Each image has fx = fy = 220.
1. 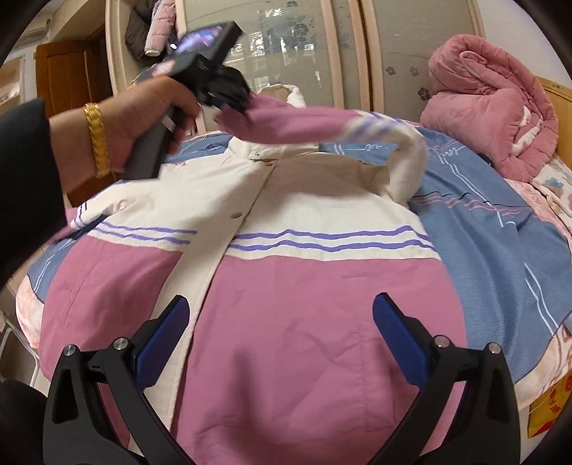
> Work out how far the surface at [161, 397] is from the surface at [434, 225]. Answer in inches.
14.0 inches
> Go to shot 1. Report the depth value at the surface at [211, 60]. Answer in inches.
6.4 inches
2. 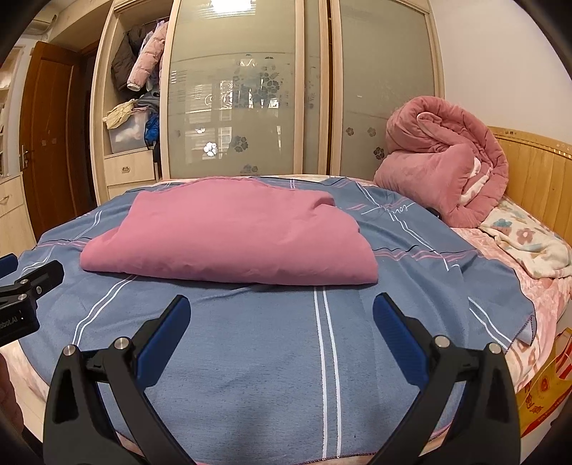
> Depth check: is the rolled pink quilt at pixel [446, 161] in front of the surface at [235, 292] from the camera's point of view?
no
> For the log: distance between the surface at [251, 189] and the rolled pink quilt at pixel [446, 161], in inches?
28.4 inches
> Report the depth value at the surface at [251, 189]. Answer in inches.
17.4 inches
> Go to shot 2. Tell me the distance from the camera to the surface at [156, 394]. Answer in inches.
5.5 inches
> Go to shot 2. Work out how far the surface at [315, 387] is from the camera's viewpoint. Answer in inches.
6.7 inches
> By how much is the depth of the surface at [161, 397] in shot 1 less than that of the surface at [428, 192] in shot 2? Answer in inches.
20.1 inches
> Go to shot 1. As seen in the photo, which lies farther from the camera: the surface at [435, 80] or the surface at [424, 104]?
the surface at [424, 104]
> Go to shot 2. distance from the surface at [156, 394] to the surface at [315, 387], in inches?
6.0 inches
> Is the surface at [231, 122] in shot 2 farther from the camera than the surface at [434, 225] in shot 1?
yes
